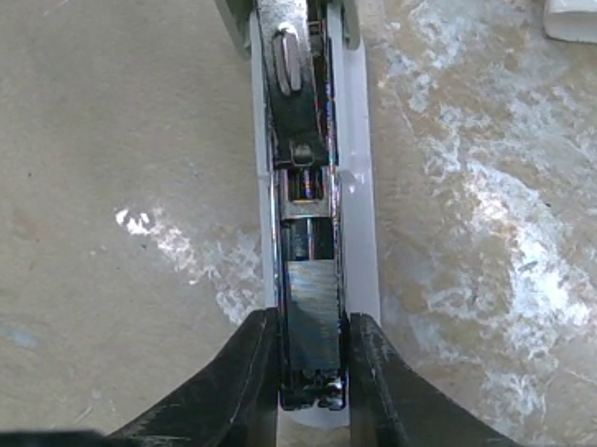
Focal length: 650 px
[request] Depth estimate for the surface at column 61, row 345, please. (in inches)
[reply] About 7 inches
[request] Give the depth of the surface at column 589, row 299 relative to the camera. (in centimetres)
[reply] About 16 centimetres
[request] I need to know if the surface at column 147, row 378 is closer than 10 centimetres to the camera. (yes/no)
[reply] No
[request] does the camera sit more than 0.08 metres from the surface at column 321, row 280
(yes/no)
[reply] Yes
